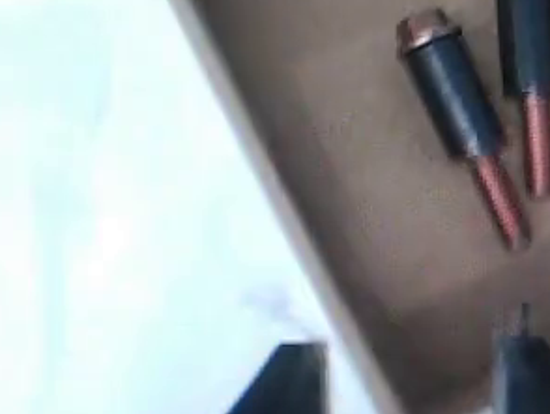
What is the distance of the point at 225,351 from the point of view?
0.279 m

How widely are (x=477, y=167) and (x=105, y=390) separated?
0.126 m

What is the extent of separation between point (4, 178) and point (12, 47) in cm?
4.0

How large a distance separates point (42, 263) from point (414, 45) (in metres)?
0.126

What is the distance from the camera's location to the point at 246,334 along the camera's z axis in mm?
279

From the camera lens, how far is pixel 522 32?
0.885 ft

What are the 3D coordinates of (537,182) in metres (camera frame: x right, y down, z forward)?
(0.080, -0.007, 0.274)

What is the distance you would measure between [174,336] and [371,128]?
0.279 ft

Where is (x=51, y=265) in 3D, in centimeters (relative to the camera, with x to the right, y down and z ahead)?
(-6.4, 1.6, 28.4)

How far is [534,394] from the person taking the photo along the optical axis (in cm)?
9.6

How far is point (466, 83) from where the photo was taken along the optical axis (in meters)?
0.268

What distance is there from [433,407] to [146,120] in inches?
4.73

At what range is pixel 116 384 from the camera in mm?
280

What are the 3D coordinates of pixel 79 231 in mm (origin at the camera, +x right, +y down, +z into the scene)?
(-57, 7, 285)

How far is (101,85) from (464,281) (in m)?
0.125

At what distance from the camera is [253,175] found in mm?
284

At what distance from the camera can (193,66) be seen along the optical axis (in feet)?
0.947

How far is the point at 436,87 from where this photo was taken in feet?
0.884
